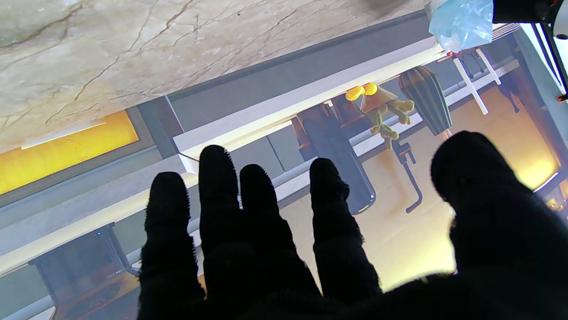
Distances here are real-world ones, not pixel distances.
Input: dist point (119, 44) to point (216, 46)? Roughly is fine. Tell me briefly.
Output: Best guess: 6 inches.
Input: dist point (135, 77) to point (403, 109)? Roughly is fine. Tell me briefly.
Output: Best guess: 23 inches.
Input: dist point (72, 86) to point (88, 230)? Roughly is fine. Tell me briefly.
Output: Best guess: 9 inches.
Input: what depth is point (403, 109) at
Roughly is fine. Tell me briefly.
Output: Roughly 24 inches from the viewpoint.
Input: Of point (72, 86) and point (135, 77), which has the smaller depth? Tell me briefly.
Output: Going with point (72, 86).
